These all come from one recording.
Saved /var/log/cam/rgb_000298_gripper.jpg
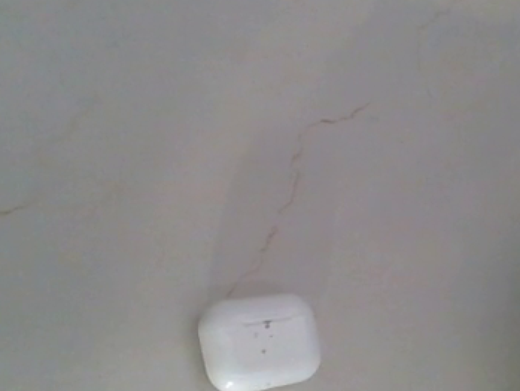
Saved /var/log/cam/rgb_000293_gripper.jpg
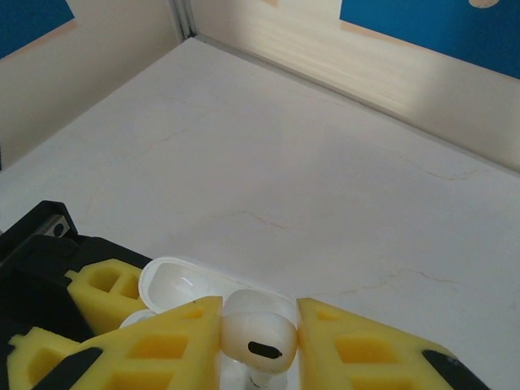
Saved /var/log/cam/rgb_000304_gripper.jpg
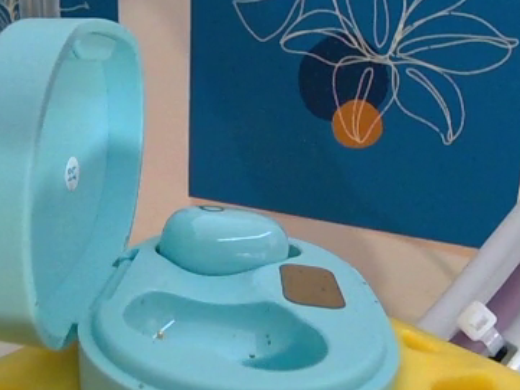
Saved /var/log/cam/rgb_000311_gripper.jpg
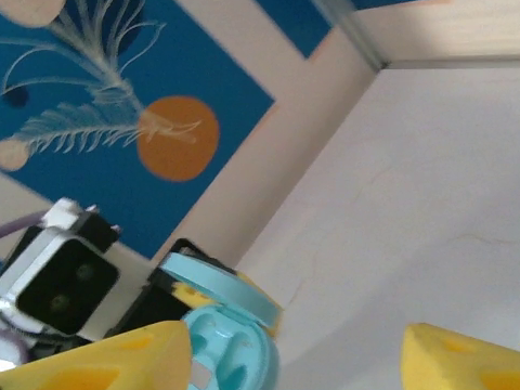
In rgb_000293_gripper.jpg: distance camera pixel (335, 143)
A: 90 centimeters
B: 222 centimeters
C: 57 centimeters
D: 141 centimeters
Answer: C
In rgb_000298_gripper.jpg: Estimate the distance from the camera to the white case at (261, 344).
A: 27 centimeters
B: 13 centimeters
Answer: A
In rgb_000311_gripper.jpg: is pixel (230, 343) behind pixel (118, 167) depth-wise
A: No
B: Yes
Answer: A
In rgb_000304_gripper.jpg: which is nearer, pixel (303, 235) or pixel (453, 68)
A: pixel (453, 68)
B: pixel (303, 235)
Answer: A
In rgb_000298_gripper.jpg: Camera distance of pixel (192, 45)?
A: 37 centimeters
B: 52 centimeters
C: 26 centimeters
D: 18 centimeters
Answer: A
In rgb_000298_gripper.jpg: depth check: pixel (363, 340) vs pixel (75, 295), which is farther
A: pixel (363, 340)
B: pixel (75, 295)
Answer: A
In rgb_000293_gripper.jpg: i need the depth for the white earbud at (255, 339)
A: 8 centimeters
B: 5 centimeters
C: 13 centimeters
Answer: A
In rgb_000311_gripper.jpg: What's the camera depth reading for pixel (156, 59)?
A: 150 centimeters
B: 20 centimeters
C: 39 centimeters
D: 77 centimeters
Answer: D
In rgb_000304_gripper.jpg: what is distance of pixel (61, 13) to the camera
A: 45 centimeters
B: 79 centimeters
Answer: B
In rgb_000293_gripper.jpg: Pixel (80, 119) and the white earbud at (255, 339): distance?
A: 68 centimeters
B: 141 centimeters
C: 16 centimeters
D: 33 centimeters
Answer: A
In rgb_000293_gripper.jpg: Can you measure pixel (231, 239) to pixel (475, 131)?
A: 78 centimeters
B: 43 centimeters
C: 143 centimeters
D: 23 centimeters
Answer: B
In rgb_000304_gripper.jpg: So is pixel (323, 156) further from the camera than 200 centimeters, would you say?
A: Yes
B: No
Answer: B
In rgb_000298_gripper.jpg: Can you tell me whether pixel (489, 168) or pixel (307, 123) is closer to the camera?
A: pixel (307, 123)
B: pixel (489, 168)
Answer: A
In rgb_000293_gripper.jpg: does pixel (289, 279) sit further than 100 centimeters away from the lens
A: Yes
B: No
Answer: B
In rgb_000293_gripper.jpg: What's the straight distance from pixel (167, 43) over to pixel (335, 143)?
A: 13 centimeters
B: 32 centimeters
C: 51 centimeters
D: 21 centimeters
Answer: C
